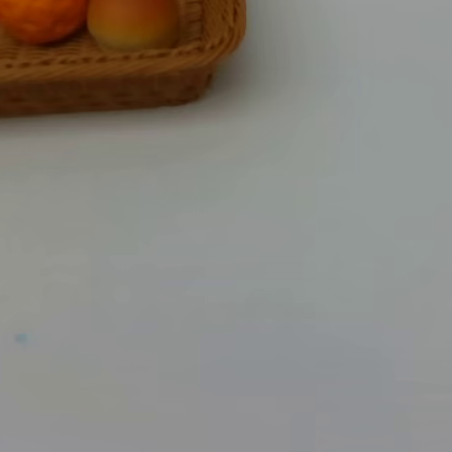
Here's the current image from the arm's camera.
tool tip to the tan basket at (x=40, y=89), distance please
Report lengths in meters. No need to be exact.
Approx. 0.43 m.

